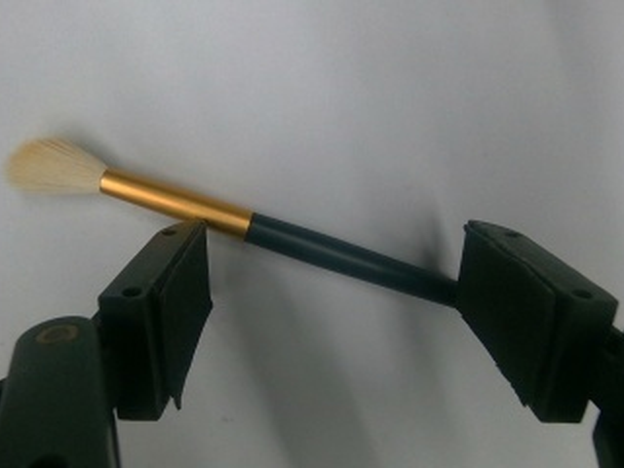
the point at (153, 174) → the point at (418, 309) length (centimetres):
8
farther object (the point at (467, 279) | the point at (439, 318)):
point at (439, 318)
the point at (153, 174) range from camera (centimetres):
10
